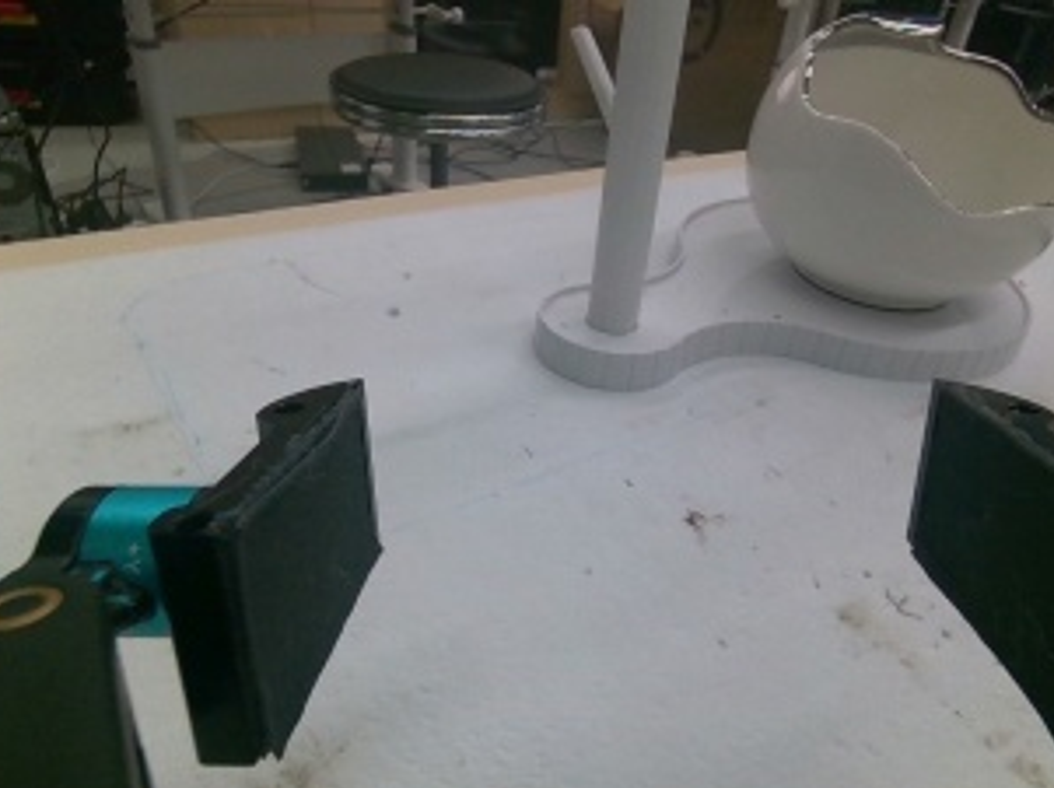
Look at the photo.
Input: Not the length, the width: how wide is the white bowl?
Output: It's about 126 millimeters across.
